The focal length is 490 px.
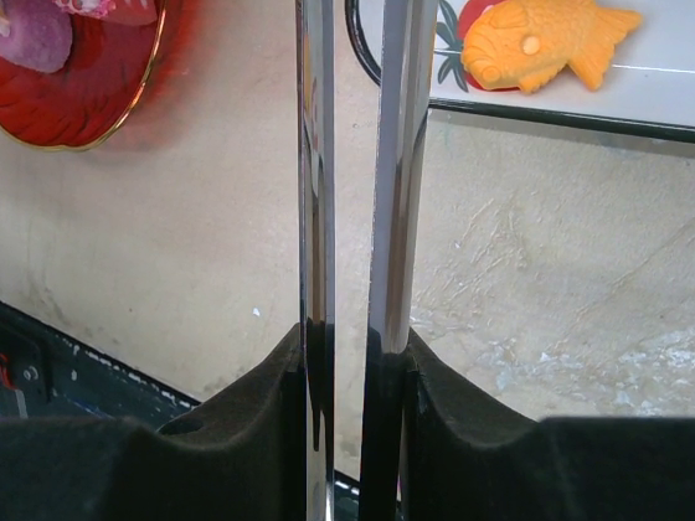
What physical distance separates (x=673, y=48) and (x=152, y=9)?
26.2cm

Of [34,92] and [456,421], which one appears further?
[34,92]

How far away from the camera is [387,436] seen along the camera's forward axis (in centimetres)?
10.1

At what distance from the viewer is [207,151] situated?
303mm

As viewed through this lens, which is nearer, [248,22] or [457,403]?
[457,403]

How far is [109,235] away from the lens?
0.370 meters

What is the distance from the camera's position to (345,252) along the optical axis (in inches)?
10.83

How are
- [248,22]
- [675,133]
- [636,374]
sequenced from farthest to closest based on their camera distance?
[248,22] → [636,374] → [675,133]

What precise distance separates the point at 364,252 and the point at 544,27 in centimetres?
13.6

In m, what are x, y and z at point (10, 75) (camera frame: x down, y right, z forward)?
(-0.130, -0.236, 0.346)

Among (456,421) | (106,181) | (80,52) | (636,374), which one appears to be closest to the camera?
(456,421)

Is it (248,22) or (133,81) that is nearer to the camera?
(248,22)

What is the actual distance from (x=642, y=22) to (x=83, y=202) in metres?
0.370

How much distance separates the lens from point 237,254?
315 millimetres

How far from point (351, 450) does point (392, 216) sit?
259mm

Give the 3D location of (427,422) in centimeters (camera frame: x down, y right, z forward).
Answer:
(2.5, 1.3, 7.5)

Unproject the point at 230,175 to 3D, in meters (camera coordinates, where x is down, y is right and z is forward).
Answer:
(-0.051, -0.071, 0.299)

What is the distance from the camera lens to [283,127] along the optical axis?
272 millimetres

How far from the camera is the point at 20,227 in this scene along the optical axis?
42.7cm

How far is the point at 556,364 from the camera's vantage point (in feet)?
0.770

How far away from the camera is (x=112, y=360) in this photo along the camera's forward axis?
0.418 m

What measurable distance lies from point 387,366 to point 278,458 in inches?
1.30

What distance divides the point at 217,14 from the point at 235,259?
14.2cm
